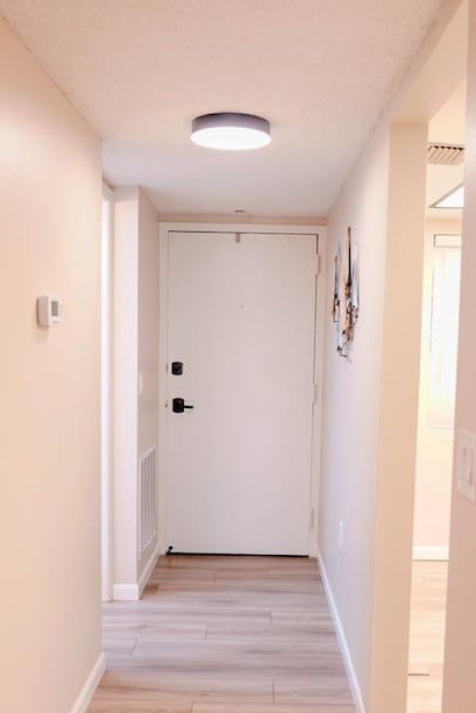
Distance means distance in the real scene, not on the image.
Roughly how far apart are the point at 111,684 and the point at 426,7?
2647mm

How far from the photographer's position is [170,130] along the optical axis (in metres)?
2.73

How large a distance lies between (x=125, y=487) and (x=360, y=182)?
200cm

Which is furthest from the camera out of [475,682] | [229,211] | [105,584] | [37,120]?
[229,211]

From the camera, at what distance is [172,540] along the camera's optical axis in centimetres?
455

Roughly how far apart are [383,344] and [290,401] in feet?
7.28

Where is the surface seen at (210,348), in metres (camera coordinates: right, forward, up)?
(-0.18, 4.56, 0.05)

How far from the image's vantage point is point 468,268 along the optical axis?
56.0 inches

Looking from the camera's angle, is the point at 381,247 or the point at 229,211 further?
the point at 229,211

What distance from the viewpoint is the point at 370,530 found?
8.01 feet

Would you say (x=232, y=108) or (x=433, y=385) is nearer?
(x=232, y=108)

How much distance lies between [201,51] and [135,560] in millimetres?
2690

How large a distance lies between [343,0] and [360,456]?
1.69 m

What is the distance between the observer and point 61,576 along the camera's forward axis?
2281mm

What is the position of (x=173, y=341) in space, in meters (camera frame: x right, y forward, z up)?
(-0.43, 4.58, 0.09)

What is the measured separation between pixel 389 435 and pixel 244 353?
228cm

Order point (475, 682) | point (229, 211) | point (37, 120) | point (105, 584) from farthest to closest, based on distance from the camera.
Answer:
1. point (229, 211)
2. point (105, 584)
3. point (37, 120)
4. point (475, 682)

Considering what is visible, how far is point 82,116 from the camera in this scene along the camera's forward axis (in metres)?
2.57

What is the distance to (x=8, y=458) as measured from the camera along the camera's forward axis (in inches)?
71.2

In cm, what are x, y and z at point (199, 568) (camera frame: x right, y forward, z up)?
(-25, 430, -136)

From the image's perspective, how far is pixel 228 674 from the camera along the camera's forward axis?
286 centimetres

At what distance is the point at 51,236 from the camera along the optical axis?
220 cm

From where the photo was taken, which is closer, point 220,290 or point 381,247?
point 381,247
